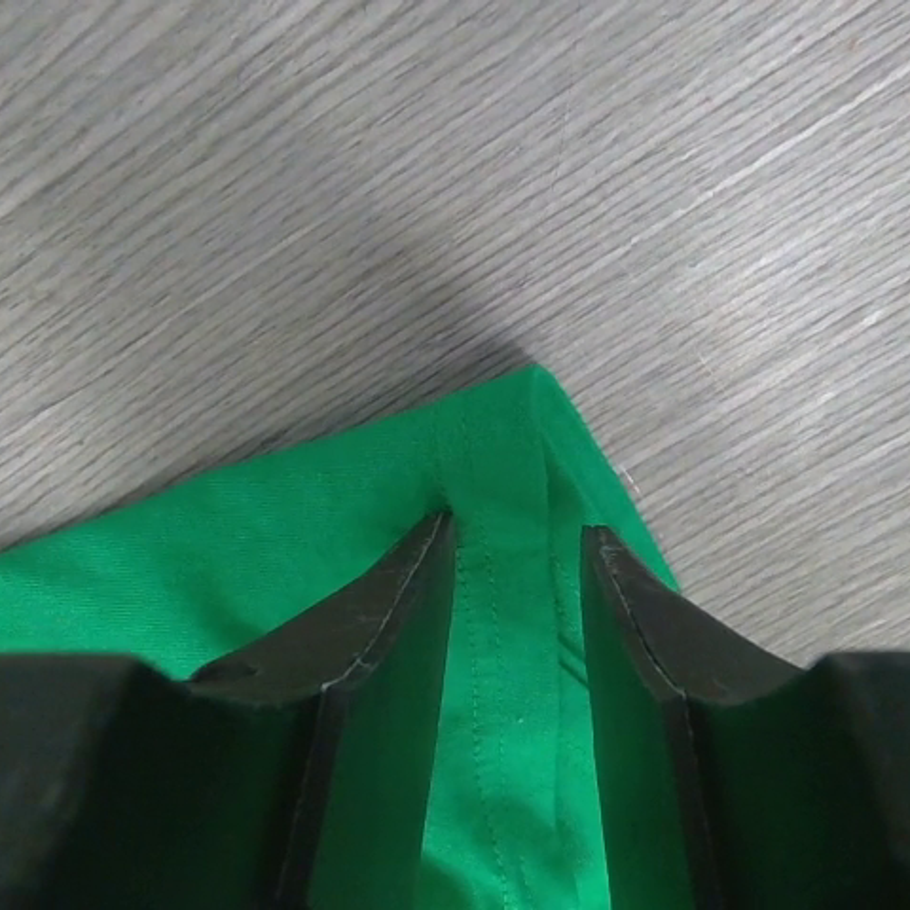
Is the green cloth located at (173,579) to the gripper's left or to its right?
Left
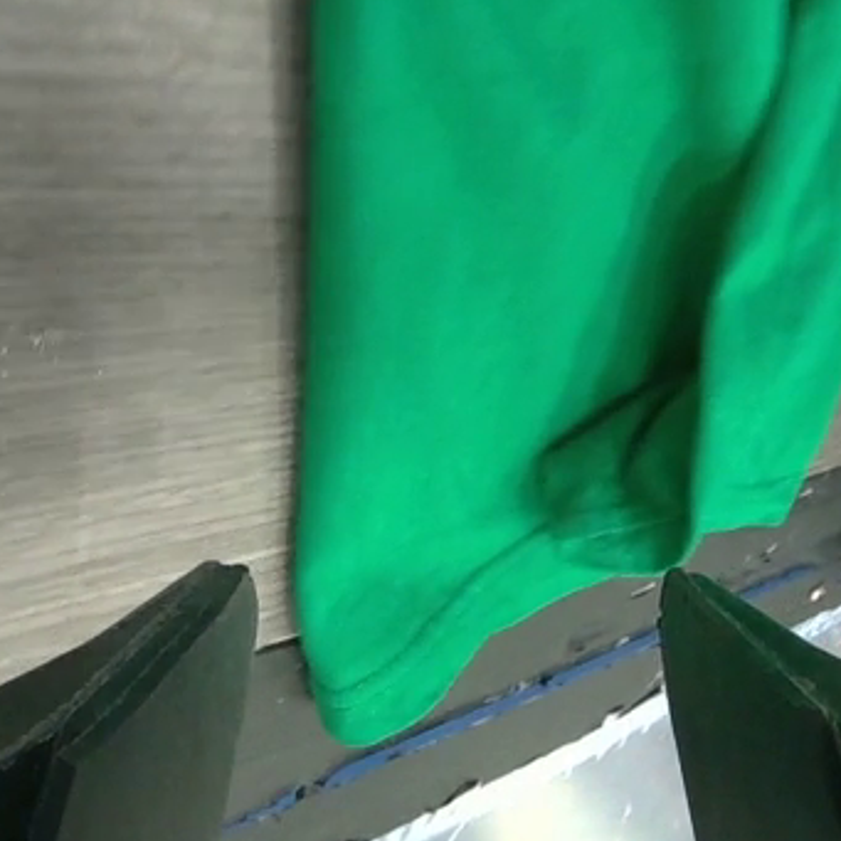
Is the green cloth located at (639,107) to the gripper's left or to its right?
Right
